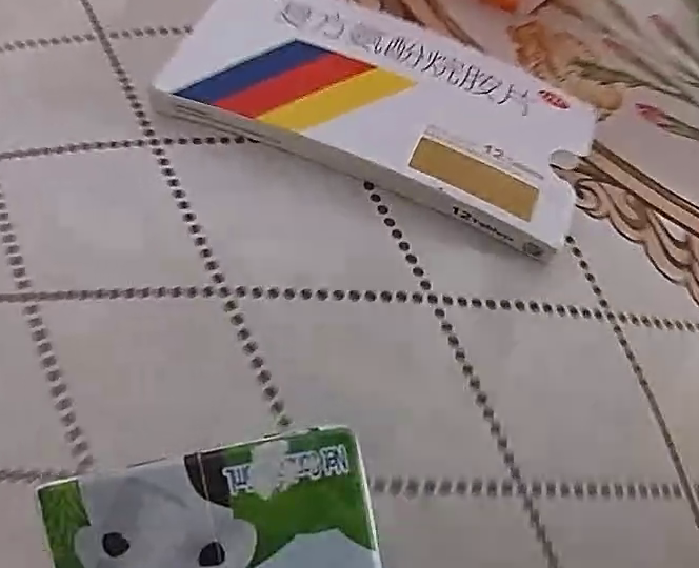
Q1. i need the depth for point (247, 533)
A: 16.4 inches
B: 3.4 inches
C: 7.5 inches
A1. B

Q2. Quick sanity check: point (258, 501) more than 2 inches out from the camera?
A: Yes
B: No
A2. A

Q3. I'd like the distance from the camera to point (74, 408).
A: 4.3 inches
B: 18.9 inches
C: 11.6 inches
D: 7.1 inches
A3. D

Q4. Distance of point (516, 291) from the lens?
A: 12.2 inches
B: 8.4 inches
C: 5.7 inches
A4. B

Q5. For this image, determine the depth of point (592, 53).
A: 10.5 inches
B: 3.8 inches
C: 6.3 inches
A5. A

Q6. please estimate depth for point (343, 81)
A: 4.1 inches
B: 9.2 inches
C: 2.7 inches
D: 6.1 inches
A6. B

